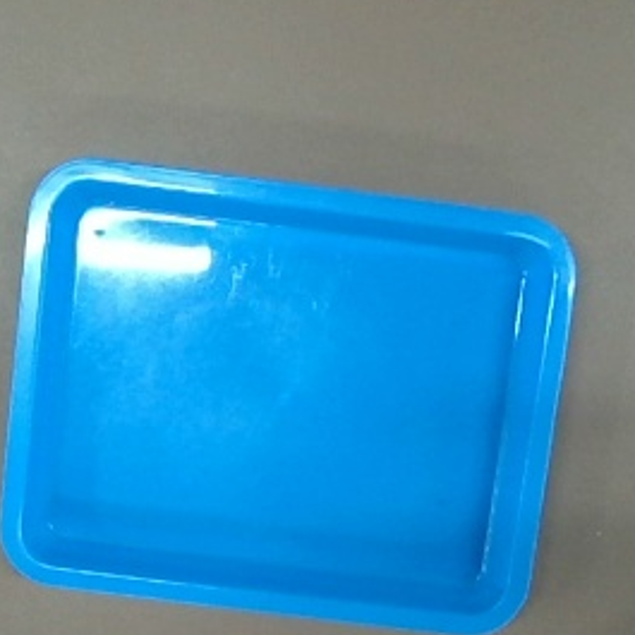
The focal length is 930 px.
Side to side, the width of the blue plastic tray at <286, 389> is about 33 cm.
